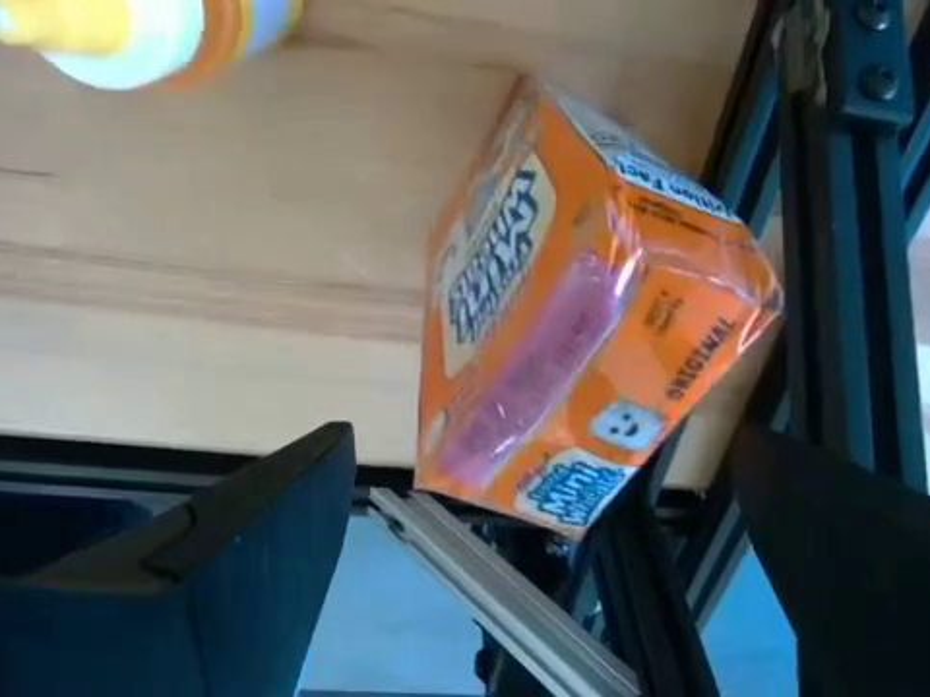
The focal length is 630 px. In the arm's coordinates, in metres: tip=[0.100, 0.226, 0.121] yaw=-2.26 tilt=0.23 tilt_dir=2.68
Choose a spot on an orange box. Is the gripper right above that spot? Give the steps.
Orange box: pixel (591, 368)
Going straight down, the gripper lands at: (542, 402)
Error right in the image ≈ 0.009 m
Error up in the image ≈ 0.008 m
Image right, in the arm's axes = (cos(yaw), sin(yaw)) = (cos(-2.26), sin(-2.26)) = (-0.636, -0.772)
Image up, in the arm's axes = (-sin(yaw), cos(yaw)) = (0.772, -0.636)
Move = error right × image right + error up × image up = 0.009 × (-0.636, -0.772) + 0.008 × (0.772, -0.636) = (0.000, -0.012) m
Target = tip + move = (0.100, 0.226) + (0.000, -0.012) = (0.100, 0.214) m
Length of the move = √(0.000² + (-0.012)²) = 0.012 m
Lined up (within 0.02 m)? 0.012 < 0.02, so yes
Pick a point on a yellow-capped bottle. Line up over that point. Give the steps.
Yellow-capped bottle: pixel (128, 39)
Going straight down, the gripper lands at: (542, 402)
Error right in the image ≈ -0.070 m
Error up in the image ≈ 0.060 m
Image right, in the arm's axes = (cos(yaw), sin(yaw)) = (cos(-2.26), sin(-2.26)) = (-0.636, -0.772)
Image up, in the arm's axes = (-sin(yaw), cos(yaw)) = (0.772, -0.636)
Move = error right × image right + error up × image up = -0.070 × (-0.636, -0.772) + 0.060 × (0.772, -0.636) = (0.091, 0.016) m
Target = tip + move = (0.100, 0.226) + (0.091, 0.016) = (0.191, 0.242) m
Length of the move = √(0.091² + 0.016²) = 0.092 m
Already lined up (within 0.02 m)? 0.092 ≥ 0.02, so no
